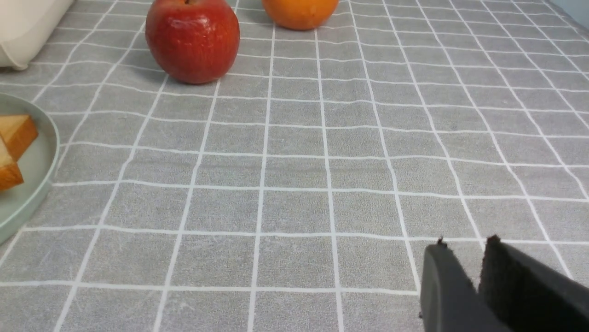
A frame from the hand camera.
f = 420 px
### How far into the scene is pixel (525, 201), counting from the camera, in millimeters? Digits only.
302

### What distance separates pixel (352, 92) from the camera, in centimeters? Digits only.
39.5

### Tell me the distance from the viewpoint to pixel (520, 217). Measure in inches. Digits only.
11.4

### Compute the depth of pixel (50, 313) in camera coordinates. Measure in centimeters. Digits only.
21.7

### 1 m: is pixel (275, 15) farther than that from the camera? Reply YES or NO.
NO.

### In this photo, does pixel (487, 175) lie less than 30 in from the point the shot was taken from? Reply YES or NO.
YES.

